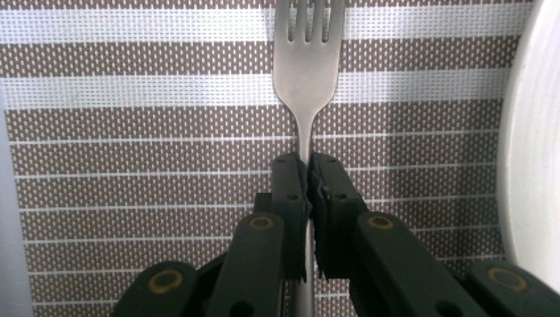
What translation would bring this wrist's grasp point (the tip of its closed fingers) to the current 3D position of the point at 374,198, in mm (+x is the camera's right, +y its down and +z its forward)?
(29, 9, 1)

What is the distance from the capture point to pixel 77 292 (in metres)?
0.117

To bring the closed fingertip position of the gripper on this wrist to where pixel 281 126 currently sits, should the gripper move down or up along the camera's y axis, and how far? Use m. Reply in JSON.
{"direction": "up", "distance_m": 0.019}

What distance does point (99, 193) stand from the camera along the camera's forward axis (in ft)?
0.363

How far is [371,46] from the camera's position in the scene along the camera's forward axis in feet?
0.341

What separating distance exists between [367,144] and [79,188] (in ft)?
0.368

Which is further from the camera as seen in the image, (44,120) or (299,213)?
(44,120)

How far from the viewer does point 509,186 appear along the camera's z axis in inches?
2.95

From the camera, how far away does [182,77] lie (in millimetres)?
104

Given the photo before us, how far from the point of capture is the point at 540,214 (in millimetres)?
80

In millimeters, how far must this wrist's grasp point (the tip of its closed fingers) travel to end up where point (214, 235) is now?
42

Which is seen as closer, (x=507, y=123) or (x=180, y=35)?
(x=507, y=123)

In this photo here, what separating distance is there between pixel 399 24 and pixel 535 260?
8.5cm

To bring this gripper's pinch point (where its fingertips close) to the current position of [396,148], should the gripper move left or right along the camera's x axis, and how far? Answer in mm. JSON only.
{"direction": "right", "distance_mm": 36}

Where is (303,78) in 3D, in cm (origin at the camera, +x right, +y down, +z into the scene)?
(0.8, -2.9, 10.3)

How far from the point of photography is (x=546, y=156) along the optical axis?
7.9 cm

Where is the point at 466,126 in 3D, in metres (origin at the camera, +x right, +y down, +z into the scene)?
(0.071, -0.012, 0.109)

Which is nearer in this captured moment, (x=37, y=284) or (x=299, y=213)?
(x=299, y=213)

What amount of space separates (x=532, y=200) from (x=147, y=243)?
0.426ft

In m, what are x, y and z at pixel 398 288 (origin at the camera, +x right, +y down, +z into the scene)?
(0.021, 0.023, 0.050)

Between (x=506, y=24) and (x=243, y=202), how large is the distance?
0.385ft

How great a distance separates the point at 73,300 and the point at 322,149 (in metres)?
0.120

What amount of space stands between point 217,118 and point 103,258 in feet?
0.242

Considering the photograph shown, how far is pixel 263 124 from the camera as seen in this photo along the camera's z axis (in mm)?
108

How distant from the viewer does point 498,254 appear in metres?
0.116
